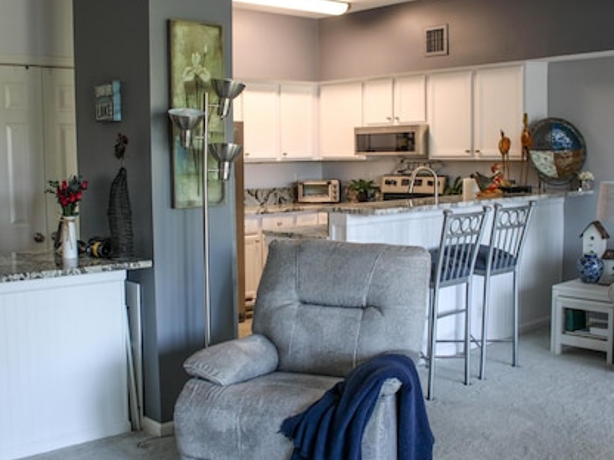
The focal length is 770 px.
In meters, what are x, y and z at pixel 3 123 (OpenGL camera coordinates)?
(-1.97, 0.70, -4.99)

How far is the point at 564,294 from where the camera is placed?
5.35 m

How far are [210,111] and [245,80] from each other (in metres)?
3.09

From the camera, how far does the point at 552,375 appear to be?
488 cm

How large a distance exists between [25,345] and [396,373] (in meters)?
1.79

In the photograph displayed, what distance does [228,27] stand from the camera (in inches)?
161

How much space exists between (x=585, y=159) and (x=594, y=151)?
9 cm

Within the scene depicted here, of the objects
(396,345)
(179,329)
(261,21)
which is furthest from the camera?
(261,21)

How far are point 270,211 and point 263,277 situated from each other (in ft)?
10.0

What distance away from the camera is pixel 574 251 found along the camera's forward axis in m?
6.24

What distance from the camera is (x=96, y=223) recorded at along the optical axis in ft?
14.3

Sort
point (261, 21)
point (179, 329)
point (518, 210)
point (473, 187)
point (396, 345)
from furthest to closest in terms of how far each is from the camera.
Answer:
point (261, 21) > point (473, 187) > point (518, 210) > point (179, 329) > point (396, 345)

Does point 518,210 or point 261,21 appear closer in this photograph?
point 518,210

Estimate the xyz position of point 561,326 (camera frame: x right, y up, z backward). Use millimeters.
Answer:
(1755, -667, -5383)

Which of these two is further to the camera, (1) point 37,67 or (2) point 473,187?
(2) point 473,187

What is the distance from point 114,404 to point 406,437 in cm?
164

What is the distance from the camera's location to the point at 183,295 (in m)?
4.01

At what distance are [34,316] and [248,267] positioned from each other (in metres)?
2.95

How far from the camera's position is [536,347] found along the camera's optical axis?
5549 mm

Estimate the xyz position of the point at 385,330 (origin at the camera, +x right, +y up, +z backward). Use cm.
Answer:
(34, -44, -335)

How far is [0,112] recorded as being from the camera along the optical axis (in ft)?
16.3

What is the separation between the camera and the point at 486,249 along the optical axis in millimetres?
4814
